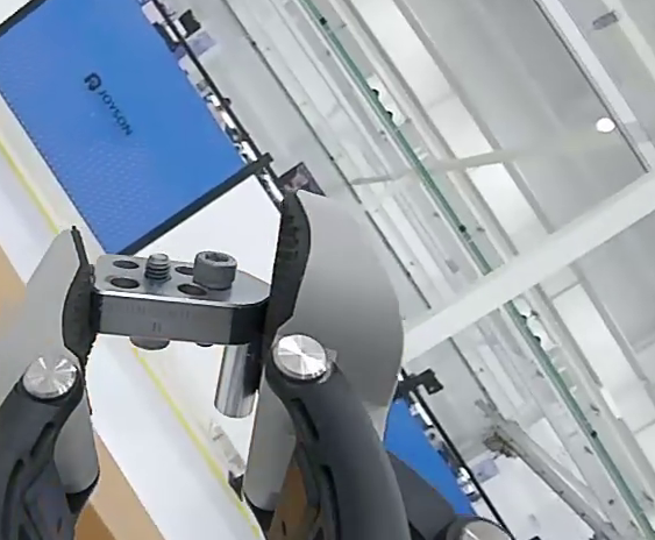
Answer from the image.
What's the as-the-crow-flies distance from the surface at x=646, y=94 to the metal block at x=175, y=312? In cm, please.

~459 centimetres

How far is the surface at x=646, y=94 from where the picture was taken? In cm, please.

~404 centimetres

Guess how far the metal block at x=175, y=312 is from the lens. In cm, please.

~11 centimetres

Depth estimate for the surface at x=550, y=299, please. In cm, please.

~523 centimetres

